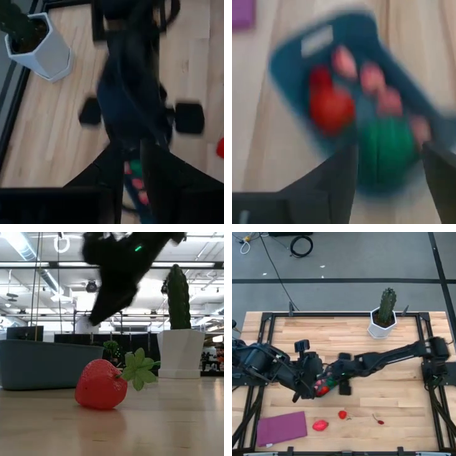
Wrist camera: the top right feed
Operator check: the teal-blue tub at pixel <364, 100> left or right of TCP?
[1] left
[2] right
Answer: 1
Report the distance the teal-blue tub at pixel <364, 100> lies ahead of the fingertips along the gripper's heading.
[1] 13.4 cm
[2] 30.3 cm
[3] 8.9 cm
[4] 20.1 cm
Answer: 3
